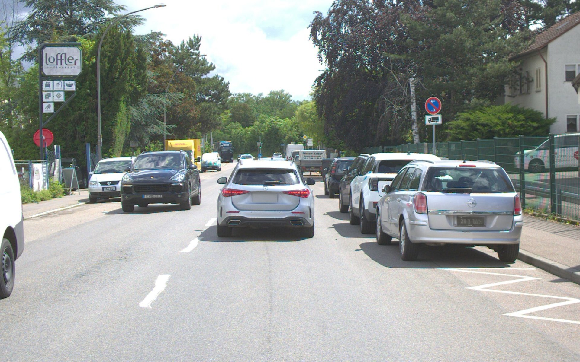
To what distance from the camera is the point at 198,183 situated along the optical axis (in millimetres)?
29760

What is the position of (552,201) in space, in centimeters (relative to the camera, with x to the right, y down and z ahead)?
(567, 52, 2223)

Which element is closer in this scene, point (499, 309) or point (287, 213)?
point (499, 309)

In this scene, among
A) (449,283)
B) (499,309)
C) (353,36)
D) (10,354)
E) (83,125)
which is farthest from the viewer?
(353,36)

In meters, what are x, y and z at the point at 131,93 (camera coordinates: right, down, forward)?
(-8.39, -4.44, 55.35)

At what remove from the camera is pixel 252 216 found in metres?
18.0

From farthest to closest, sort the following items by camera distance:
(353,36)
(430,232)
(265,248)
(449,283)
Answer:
1. (353,36)
2. (265,248)
3. (430,232)
4. (449,283)

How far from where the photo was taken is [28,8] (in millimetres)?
64564

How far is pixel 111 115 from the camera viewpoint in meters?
55.4

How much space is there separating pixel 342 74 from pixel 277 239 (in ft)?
171

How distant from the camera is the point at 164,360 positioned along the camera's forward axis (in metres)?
7.83

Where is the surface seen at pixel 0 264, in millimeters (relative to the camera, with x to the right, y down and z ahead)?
(-2940, 882, 10576)

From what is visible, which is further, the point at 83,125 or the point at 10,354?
the point at 83,125

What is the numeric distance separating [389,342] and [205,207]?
69.3 feet

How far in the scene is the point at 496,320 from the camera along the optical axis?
9818 mm

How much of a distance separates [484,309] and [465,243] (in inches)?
151

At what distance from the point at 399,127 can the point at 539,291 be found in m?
56.3

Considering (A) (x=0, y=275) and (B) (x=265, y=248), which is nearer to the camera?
(A) (x=0, y=275)

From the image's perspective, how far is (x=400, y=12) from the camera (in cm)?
6369

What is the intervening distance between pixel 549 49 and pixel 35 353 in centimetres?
5346

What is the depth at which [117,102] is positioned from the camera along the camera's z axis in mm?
55510

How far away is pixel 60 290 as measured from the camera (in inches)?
465

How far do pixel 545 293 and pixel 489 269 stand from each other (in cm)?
243
